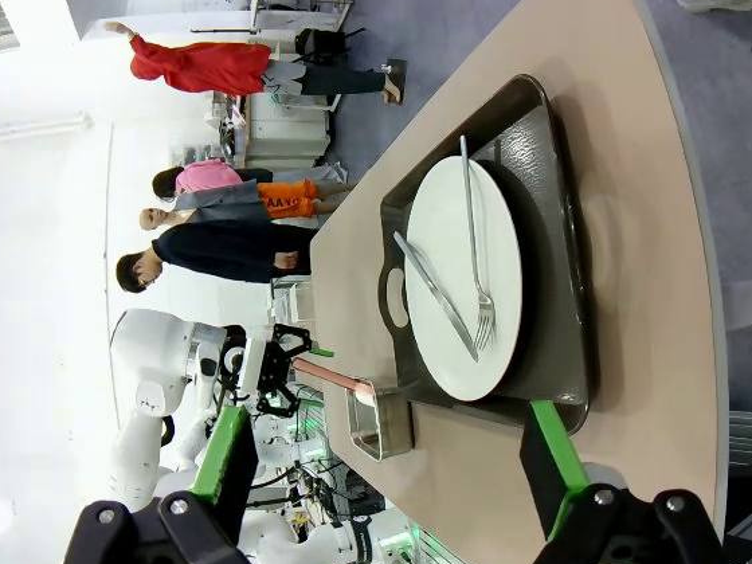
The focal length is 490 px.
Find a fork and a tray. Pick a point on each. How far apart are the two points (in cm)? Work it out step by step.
Fork: pixel (486, 306), depth ~ 47.1 cm
Tray: pixel (513, 134), depth ~ 42.8 cm
Gap in the image plane ~ 16.2 cm
Depth gap = 47.1 - 42.8 = 4.3 cm
Total distance = sqrt(gap in the image plane**2 + depth gap**2) = sqrt(16.2**2 + 4.3**2) = 16.8 cm
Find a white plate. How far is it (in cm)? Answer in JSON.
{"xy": [439, 211], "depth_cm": 54.3}
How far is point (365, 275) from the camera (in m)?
0.886
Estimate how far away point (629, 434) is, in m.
0.319
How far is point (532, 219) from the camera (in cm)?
41.2
